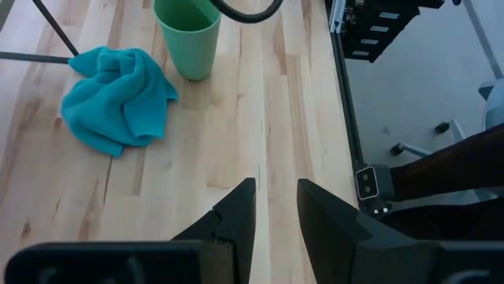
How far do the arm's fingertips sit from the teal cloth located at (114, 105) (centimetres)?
30.9
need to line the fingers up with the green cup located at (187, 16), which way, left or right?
left
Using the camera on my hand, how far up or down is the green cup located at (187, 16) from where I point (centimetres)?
10.4 up
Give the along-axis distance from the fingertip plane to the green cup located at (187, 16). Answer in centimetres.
31.1
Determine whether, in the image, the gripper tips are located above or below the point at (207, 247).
above
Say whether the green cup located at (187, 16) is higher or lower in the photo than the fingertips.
higher
